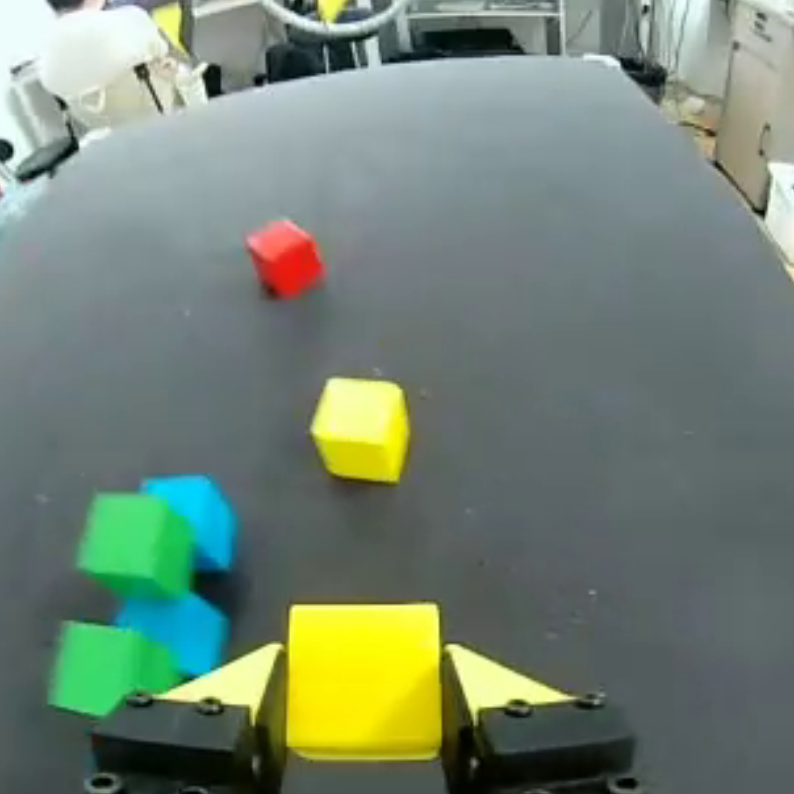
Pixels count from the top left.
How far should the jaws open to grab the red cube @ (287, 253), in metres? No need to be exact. 0.04 metres
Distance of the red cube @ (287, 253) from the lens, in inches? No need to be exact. 12 inches
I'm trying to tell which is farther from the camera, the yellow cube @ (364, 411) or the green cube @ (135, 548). the yellow cube
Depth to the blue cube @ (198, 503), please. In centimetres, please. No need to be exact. 22 centimetres
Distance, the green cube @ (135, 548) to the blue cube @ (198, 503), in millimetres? 43 millimetres
